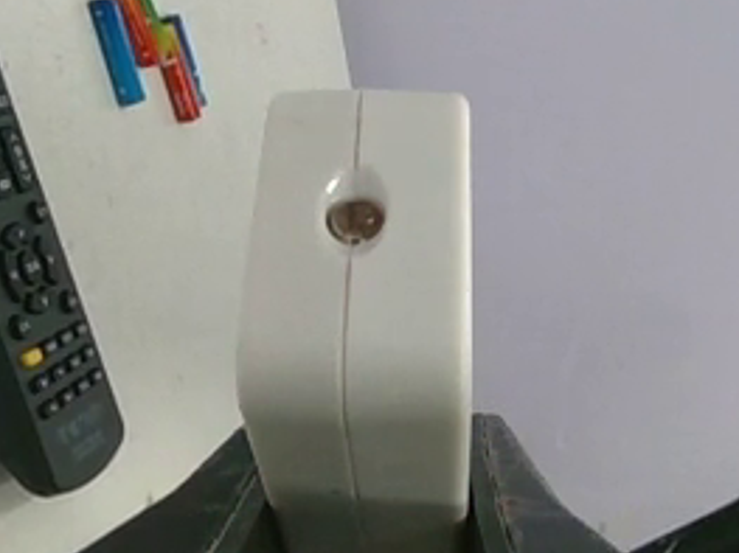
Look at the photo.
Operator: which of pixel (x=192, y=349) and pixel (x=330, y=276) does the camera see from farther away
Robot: pixel (x=192, y=349)
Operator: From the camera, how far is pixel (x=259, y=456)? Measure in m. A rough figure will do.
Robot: 0.10
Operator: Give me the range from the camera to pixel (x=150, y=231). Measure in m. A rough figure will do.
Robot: 0.46
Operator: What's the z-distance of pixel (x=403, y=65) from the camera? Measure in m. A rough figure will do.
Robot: 0.84
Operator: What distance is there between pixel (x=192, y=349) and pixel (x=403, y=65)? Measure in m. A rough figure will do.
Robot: 0.42
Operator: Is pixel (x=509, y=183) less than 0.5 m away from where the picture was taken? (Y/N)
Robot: N
